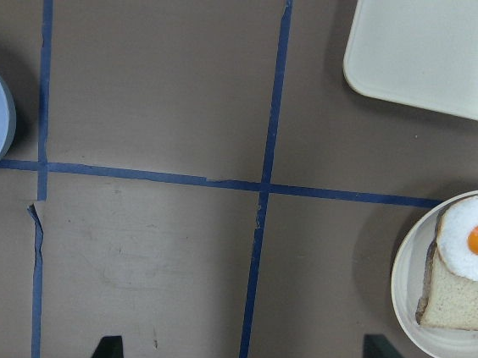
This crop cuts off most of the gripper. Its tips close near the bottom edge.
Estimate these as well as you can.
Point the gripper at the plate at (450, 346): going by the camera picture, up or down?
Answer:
down
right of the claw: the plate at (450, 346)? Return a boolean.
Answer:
true
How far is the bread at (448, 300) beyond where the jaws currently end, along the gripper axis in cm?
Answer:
26.4
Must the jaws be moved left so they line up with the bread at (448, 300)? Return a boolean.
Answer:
false
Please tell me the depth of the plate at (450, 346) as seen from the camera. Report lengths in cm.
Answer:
44.5
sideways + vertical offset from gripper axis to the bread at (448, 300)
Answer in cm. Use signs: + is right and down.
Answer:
[24.8, 7.8]
